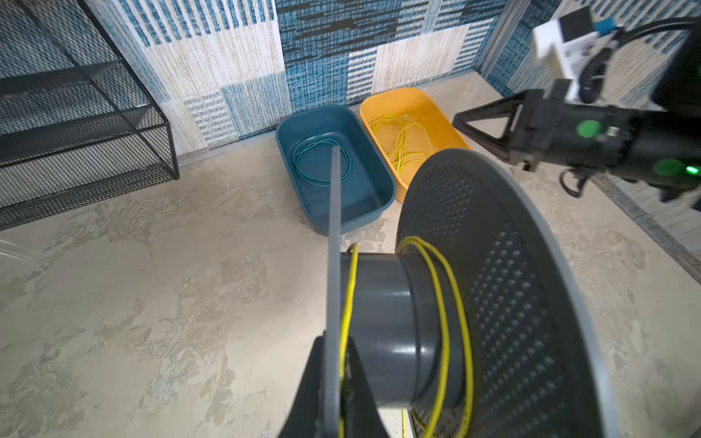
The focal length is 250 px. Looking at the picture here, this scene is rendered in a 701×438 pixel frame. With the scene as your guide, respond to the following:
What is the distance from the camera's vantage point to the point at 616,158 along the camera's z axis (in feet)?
0.734

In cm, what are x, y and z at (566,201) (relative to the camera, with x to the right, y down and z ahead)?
(46.6, -2.0, 49.5)

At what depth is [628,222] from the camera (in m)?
0.478

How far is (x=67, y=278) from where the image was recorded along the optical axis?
0.396 m

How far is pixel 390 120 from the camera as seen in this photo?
565 mm

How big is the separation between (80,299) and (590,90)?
70.8 centimetres

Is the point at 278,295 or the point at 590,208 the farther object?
the point at 590,208

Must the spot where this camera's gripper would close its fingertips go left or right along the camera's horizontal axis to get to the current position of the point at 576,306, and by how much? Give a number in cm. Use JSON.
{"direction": "right", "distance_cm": 6.4}

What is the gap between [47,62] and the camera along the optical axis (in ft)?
1.107

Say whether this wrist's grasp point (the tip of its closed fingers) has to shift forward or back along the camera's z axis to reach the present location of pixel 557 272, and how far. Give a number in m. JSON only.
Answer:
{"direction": "back", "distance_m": 0.024}

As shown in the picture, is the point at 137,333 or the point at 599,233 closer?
the point at 137,333

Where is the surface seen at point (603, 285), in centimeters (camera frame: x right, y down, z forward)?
(45.6, 11.8, 41.9)

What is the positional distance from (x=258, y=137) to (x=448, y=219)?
516 millimetres

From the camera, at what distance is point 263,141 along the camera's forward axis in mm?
539

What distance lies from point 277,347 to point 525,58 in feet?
2.679

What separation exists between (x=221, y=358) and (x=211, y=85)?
432 millimetres

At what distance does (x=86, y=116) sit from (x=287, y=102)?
339mm

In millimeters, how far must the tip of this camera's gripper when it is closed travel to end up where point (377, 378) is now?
27

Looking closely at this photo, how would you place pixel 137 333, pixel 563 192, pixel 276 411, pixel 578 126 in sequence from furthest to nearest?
pixel 563 192 > pixel 137 333 > pixel 276 411 > pixel 578 126

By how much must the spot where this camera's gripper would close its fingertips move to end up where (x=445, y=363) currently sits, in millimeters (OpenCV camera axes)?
(48, 11, 13)

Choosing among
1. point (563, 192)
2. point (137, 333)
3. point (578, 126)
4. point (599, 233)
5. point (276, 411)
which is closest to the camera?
point (578, 126)

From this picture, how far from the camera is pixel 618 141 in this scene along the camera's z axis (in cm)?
22.0

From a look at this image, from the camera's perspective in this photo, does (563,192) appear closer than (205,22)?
No

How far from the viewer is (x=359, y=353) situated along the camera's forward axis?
0.104 m

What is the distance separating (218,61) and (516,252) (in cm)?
50.6

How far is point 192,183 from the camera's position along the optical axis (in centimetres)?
48.5

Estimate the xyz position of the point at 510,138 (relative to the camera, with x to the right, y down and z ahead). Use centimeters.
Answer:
(17.8, -7.0, 25.1)
